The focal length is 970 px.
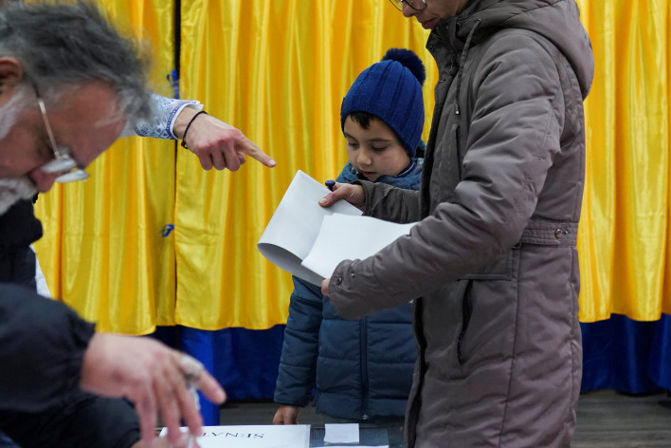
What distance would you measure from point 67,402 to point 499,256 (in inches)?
27.7

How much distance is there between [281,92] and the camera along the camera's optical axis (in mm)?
3390

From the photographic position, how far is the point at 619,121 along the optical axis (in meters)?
3.47

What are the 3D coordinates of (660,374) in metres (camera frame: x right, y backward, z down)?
(1.27, -3.86, 0.59)

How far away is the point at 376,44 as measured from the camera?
3380mm

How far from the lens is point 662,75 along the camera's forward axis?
11.2 ft

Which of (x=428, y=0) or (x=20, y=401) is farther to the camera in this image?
(x=428, y=0)

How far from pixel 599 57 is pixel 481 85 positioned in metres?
2.07

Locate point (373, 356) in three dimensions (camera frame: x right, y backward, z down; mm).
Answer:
(78, -1981, 269)

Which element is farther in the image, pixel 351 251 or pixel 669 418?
pixel 669 418

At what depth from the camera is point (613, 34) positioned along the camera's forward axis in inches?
135

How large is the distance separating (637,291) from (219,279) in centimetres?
147

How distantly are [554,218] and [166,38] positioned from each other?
2.13 metres

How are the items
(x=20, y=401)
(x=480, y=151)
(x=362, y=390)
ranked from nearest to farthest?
(x=20, y=401) < (x=480, y=151) < (x=362, y=390)

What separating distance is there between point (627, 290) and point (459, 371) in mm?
2176

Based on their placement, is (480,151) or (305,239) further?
(305,239)

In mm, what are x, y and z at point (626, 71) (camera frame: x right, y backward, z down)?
(1012, -3420, -529)

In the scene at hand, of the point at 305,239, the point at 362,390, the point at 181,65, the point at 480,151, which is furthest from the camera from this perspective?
the point at 181,65

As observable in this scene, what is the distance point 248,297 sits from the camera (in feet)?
11.2

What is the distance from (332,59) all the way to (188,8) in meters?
0.52

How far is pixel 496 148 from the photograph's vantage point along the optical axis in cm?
141

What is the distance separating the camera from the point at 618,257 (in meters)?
3.53

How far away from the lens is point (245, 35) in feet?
11.0
